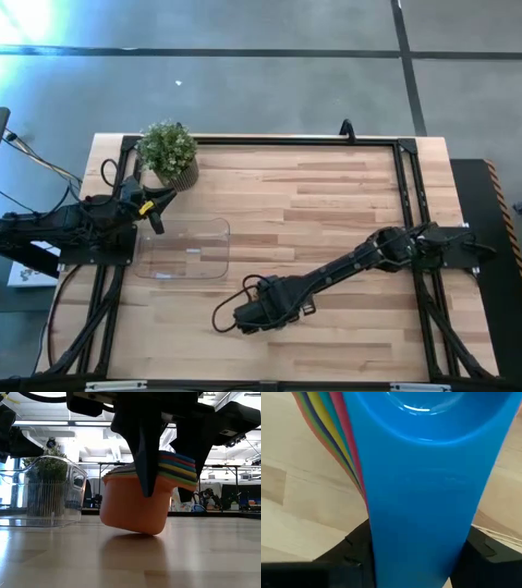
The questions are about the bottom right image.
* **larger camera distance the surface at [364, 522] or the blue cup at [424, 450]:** the surface at [364, 522]
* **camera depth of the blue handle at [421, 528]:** 0.069 metres
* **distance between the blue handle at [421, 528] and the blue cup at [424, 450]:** 0.029 metres
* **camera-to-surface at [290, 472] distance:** 0.150 metres
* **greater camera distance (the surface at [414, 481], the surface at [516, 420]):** the surface at [516, 420]
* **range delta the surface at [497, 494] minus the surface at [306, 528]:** -0.025 metres
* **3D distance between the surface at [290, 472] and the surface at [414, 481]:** 0.124 metres
